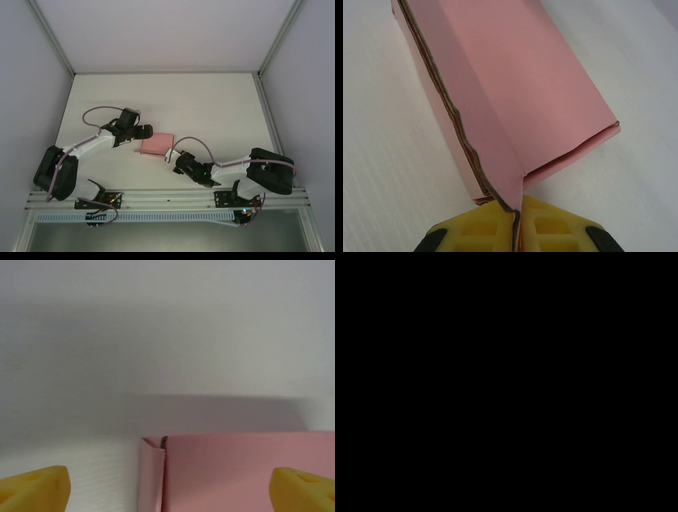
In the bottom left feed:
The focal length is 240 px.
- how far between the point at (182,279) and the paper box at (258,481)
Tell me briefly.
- About 148 mm.
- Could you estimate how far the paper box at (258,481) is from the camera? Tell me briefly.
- Depth: 130 mm.
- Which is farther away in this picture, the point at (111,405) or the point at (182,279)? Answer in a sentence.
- It's the point at (182,279).
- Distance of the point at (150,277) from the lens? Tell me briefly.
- About 171 mm.
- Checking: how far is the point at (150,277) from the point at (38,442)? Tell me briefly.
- 134 mm
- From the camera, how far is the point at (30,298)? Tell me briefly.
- 145 mm from the camera.
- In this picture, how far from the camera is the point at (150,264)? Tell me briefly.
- About 172 mm.
